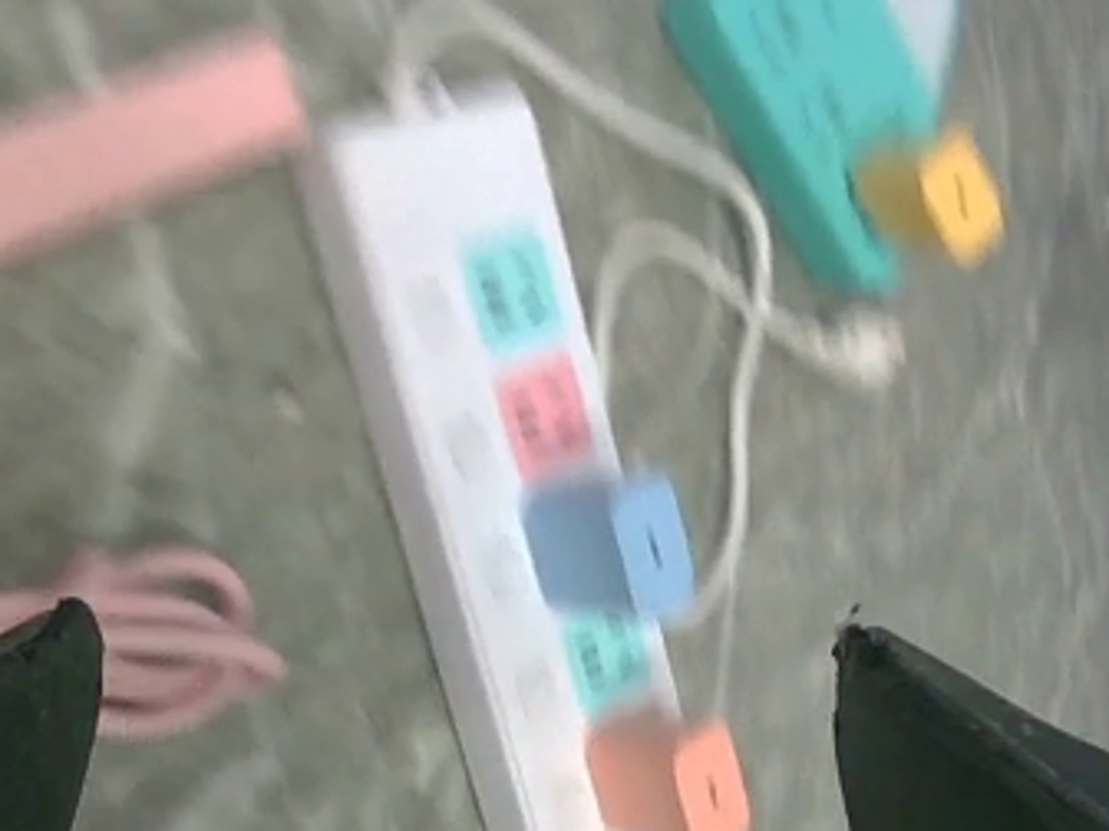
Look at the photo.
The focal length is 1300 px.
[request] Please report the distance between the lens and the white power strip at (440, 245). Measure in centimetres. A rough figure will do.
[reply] 39 cm, roughly.
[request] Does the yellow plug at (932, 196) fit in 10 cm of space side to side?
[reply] Yes
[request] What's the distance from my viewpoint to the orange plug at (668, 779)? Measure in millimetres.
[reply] The depth is 403 mm.
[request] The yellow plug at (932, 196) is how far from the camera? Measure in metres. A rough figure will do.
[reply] The depth is 0.48 m.
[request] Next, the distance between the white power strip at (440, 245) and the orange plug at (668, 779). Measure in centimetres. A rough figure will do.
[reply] approx 18 cm
